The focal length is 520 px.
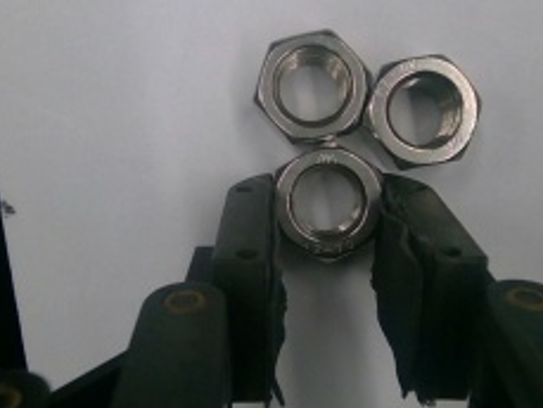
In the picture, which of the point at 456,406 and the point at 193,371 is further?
the point at 456,406

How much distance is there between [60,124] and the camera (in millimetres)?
113

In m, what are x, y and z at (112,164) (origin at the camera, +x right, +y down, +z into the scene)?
(-0.035, -0.009, 0.113)

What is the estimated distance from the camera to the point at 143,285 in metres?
0.115

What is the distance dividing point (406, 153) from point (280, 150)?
32 mm

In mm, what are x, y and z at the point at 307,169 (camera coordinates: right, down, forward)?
(6, -6, 90)

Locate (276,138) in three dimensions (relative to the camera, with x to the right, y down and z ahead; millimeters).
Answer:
(1, -14, 111)

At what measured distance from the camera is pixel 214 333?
2.45 inches

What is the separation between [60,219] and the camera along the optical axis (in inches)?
4.51

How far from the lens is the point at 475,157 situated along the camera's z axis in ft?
0.360

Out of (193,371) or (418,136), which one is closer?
(193,371)

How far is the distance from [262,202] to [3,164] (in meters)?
0.065

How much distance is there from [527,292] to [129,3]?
9.5 centimetres

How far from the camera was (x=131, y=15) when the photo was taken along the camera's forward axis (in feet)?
0.362

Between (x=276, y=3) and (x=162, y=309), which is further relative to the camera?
(x=276, y=3)

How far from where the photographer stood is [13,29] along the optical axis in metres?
0.112

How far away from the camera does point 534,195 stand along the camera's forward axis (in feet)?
0.361

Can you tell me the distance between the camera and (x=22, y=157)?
11.4 centimetres

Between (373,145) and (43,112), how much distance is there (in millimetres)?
72

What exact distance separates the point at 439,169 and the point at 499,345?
0.054m

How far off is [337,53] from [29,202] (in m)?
0.074
